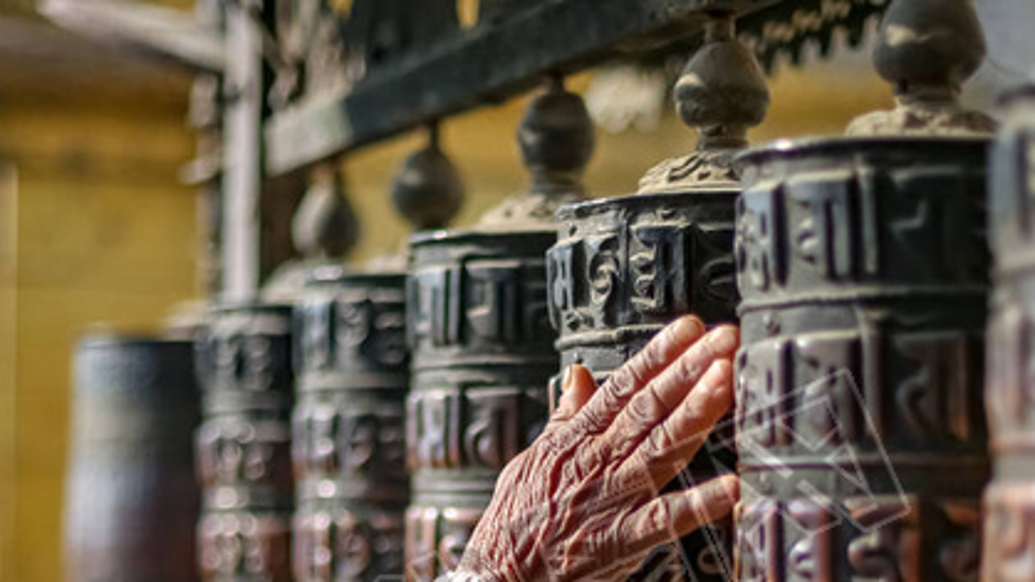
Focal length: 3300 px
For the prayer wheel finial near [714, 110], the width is 4 centimeters.
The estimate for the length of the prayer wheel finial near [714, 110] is 8 centimeters.
